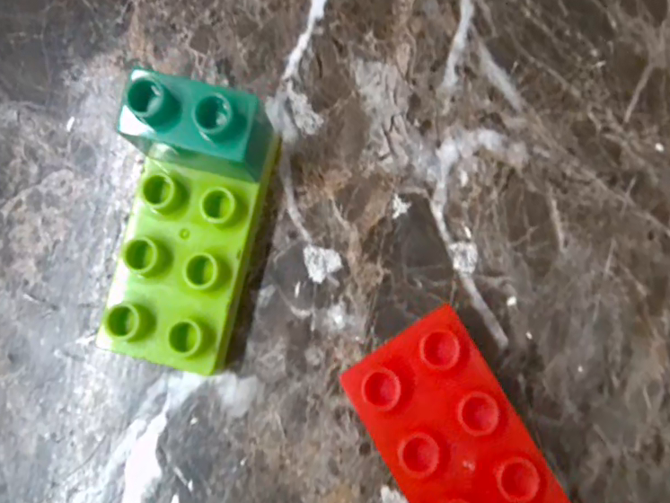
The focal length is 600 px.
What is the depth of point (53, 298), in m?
0.17
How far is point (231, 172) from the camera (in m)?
0.15
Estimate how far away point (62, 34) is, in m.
0.17
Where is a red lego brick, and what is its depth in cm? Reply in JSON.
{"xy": [473, 476], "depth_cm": 14.0}
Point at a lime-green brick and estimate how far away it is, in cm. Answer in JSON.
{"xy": [186, 251], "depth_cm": 15.8}
